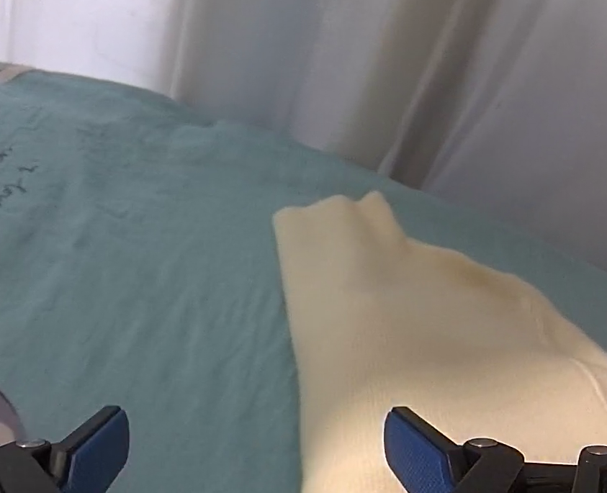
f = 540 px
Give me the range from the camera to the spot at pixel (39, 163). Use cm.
36.3 centimetres

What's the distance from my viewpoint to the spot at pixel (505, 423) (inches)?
8.6 inches

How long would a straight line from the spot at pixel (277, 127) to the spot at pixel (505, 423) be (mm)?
431 millimetres

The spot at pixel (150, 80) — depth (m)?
0.556 metres

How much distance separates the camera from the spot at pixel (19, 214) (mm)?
314 millimetres

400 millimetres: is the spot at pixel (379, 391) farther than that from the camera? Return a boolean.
False

